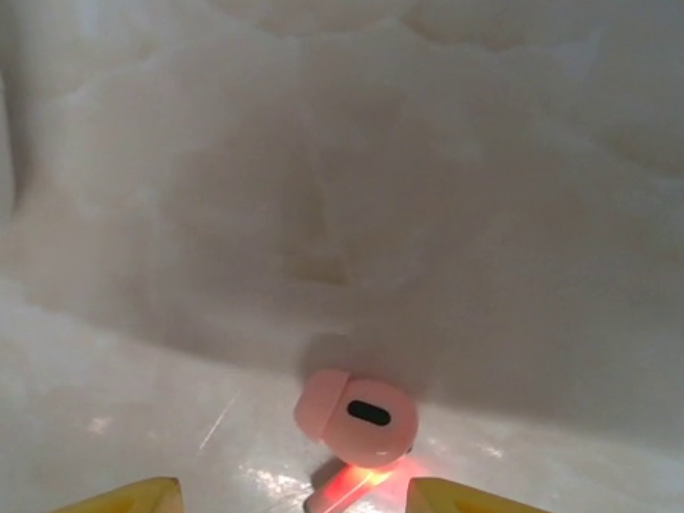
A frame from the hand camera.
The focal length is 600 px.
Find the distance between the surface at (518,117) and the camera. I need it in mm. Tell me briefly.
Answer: From where the picture was taken, the surface at (518,117) is about 100 mm away.
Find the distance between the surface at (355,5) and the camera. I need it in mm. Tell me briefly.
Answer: From where the picture was taken, the surface at (355,5) is about 99 mm away.
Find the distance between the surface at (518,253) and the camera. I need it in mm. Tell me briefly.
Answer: From where the picture was taken, the surface at (518,253) is about 104 mm away.
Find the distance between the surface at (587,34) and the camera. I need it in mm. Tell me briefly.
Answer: From where the picture was taken, the surface at (587,34) is about 97 mm away.
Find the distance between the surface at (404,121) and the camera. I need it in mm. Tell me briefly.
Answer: From where the picture was taken, the surface at (404,121) is about 102 mm away.
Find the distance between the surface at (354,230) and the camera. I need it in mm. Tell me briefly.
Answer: From where the picture was taken, the surface at (354,230) is about 106 mm away.
